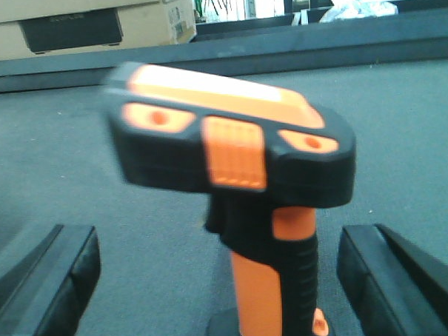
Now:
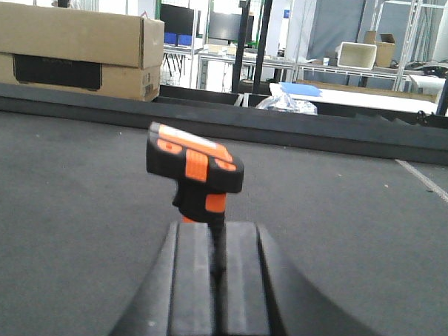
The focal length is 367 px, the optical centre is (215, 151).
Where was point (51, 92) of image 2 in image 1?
[69, 57]
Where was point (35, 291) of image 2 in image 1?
out of view
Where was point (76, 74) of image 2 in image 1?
[92, 29]
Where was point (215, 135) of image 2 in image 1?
[272, 70]
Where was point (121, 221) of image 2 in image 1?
[153, 224]
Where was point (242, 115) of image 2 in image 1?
[304, 33]
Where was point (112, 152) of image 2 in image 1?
hidden
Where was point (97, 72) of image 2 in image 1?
[114, 20]
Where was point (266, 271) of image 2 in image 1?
on the gripper
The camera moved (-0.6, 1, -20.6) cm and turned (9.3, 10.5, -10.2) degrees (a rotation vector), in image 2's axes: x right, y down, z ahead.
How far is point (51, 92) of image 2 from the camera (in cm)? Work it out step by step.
Match in image 1: (69, 57)
Lens distortion: small
Without the rotation = (69, 57) rotated by (-9.3, -10.5, 10.2) degrees = (7, 81)
Shift in x = 7 - 51 = -44 px
Pixels from centre = 7 - 215 = -208 px
Depth = (focal length · move right - pixels from centre · move ahead) / shift = (367 · (-0.6) - (-208) · (-20.6)) / (-44) = (-220.2 - 4284.8) / (-44) = -4505 / (-44) = 102.4 cm
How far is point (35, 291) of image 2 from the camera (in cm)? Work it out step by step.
Match in image 1: out of view, so can't triangulate
Estimated depth ≈ 39.4 cm
